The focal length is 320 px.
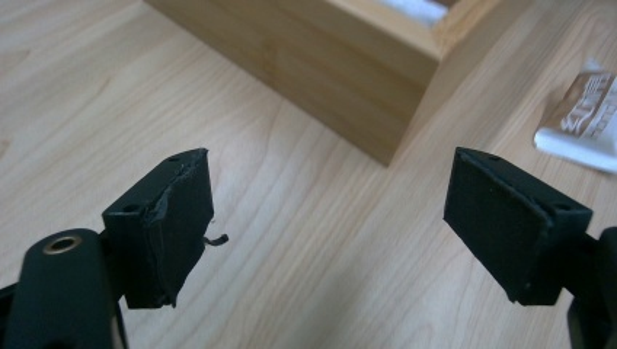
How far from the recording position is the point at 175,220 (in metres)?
0.07

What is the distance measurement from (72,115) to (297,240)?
6.01 inches

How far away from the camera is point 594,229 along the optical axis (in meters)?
0.16

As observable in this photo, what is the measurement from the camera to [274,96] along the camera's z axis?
0.20m

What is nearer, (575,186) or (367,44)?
(367,44)

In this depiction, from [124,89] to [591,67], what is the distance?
323 millimetres

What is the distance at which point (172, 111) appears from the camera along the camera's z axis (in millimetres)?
189

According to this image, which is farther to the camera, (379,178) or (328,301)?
(379,178)

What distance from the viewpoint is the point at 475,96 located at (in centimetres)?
20.8

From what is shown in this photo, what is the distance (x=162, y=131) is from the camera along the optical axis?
0.594ft

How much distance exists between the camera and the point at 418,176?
174 mm

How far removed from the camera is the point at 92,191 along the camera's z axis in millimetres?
160

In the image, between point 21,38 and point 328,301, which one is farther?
point 21,38

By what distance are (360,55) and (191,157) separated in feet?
0.29

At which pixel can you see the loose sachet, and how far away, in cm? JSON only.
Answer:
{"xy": [582, 119], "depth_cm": 17.9}

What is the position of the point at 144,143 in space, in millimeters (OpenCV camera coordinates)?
(-92, -18, 176)

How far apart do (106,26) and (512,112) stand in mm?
287

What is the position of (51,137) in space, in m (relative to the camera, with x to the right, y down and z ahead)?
(-0.144, -0.021, 0.175)
